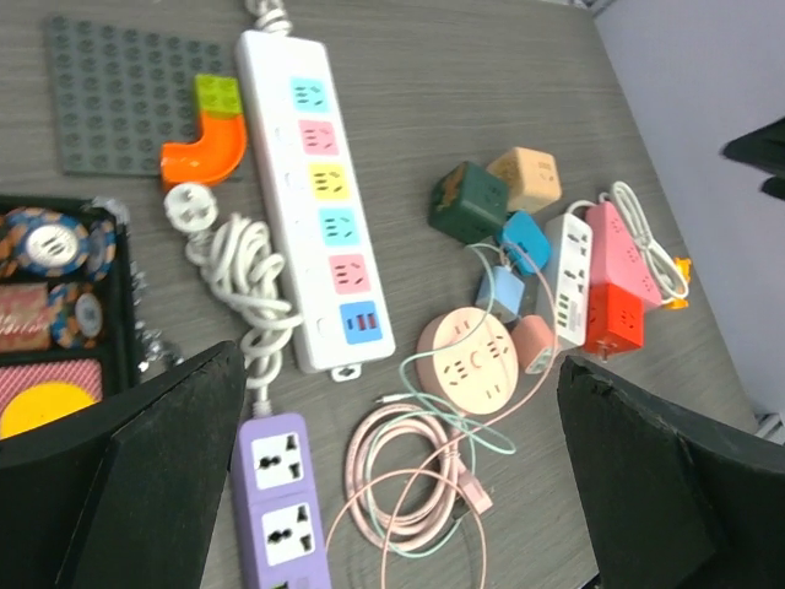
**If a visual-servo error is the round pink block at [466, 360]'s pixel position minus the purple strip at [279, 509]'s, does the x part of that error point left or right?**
Right

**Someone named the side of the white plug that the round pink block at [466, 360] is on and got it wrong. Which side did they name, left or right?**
Left

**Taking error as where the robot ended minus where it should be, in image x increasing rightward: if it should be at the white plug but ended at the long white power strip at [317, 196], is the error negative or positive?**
Positive

